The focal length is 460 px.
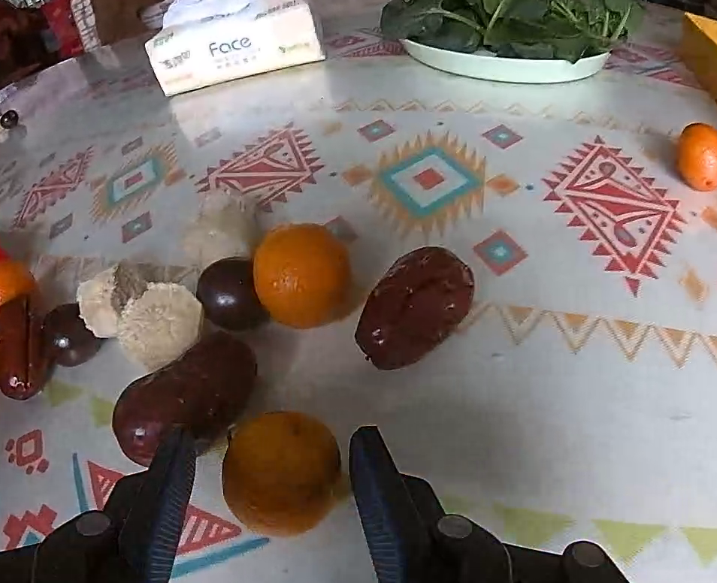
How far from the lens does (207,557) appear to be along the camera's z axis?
0.114 metres

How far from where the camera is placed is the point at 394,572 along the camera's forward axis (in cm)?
7.4

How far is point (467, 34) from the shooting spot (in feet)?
0.888

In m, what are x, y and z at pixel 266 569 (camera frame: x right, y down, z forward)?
(-0.023, 0.078, 0.111)

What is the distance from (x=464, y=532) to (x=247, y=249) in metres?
0.133

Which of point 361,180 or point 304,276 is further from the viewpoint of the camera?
point 361,180

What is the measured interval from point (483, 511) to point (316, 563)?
4.9cm

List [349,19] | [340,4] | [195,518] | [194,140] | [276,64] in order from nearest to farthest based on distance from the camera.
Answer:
[195,518]
[194,140]
[276,64]
[349,19]
[340,4]

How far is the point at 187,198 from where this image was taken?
0.237 metres

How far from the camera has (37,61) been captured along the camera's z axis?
2.629 metres

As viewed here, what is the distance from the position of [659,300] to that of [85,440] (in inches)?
8.87

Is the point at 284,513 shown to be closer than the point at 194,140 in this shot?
Yes

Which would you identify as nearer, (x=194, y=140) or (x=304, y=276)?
(x=304, y=276)

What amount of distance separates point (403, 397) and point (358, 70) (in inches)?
10.30

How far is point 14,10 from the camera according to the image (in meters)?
2.254

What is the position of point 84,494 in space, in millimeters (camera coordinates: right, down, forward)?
(-94, 72, 130)

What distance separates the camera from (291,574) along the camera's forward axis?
0.360 feet

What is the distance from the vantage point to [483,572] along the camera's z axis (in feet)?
0.217

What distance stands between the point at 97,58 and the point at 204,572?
734 millimetres

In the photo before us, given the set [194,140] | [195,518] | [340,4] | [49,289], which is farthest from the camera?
[340,4]

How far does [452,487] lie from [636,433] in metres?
0.063

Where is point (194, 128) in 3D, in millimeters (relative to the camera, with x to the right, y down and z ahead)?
(-111, -116, 295)

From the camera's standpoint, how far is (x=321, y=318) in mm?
152
